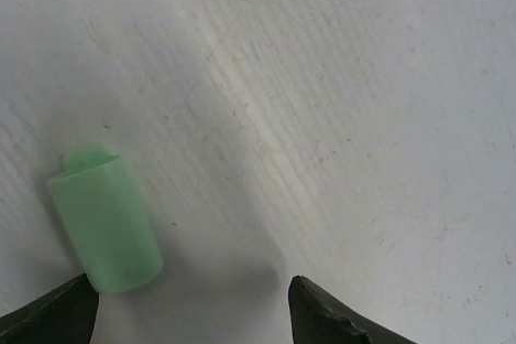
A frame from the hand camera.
length estimate for the green marker: 1.9 inches
required jaw opening for the green marker: 1.0 inches
